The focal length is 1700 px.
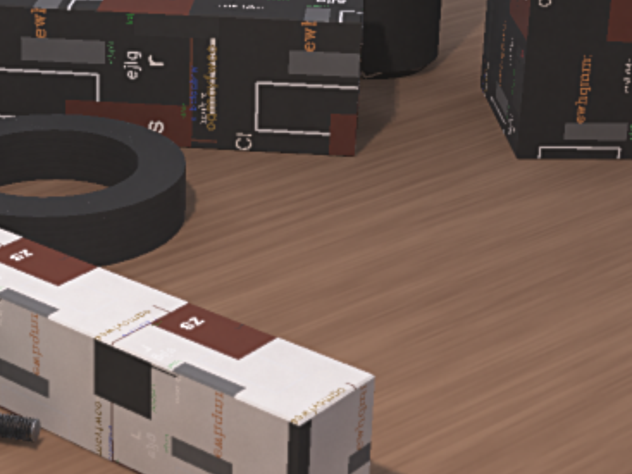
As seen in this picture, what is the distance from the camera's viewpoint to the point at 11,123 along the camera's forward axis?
0.76 meters

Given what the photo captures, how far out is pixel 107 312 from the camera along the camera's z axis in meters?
0.55

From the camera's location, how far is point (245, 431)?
0.51 metres

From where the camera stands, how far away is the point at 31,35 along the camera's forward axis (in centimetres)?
78.1

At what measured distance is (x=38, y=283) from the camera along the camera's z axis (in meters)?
0.57

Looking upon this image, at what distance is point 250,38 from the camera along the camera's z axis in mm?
777

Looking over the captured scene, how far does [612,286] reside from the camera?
2.240ft
